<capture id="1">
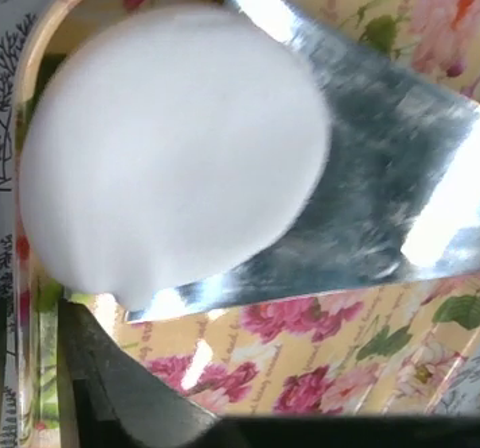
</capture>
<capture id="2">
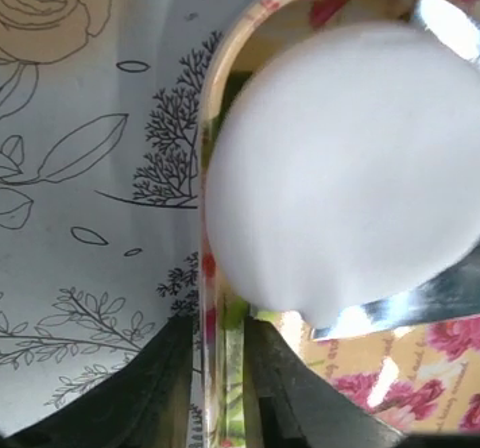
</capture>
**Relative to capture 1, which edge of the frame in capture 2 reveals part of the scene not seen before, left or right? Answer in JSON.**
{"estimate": "left"}

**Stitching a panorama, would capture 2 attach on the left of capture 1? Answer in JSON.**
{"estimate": "yes"}

